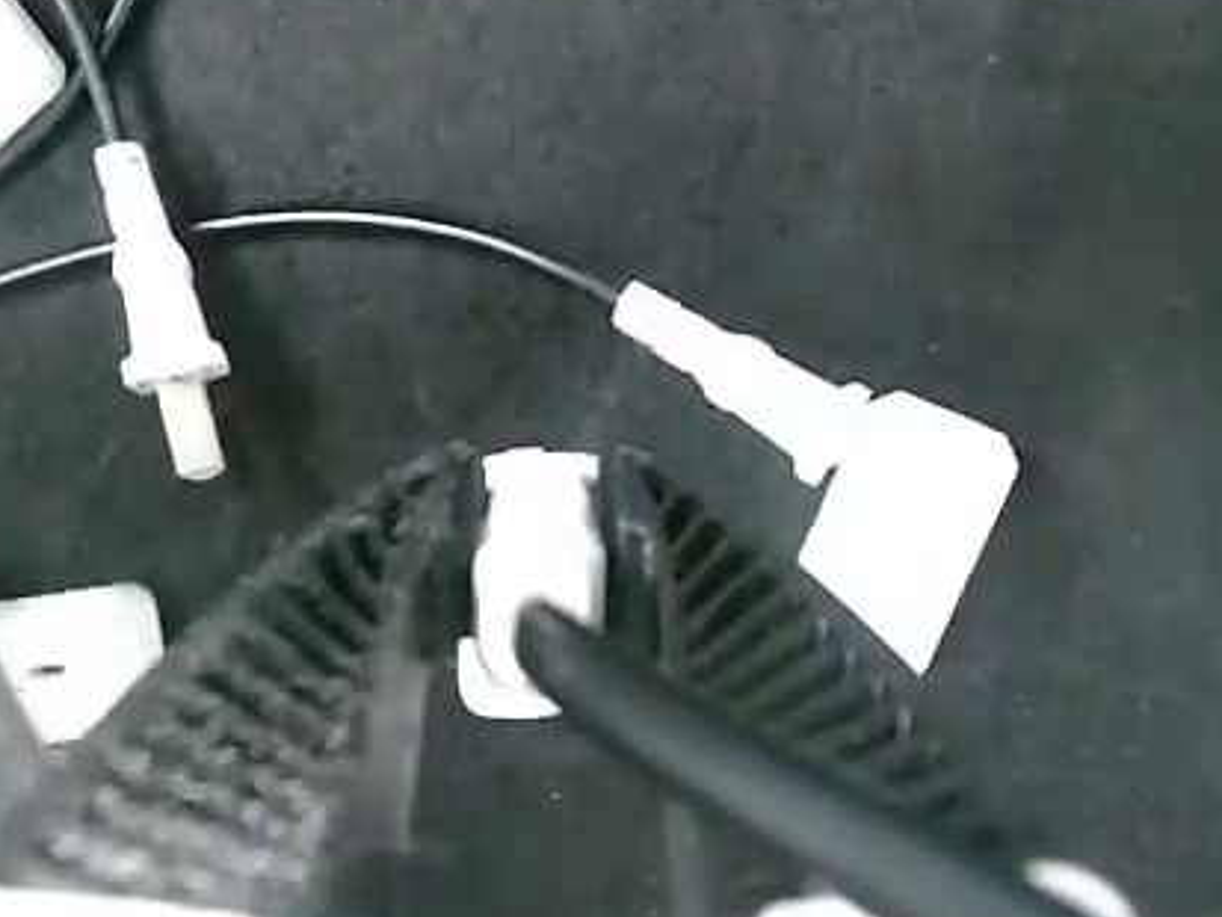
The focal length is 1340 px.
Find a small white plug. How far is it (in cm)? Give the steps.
Position in the image: (537, 566)
Opposite edges: (473, 576), (605, 595)
Apparent span = √((605 - 473)² + (595 - 576)²) = 133 px
Real span ≈ 1.2 cm
Depth = focal length · real span / apparent span = 1340 · 1.2 / 133 = 12.1 cm
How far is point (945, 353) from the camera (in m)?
0.196
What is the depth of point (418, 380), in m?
0.211
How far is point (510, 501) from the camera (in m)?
0.127
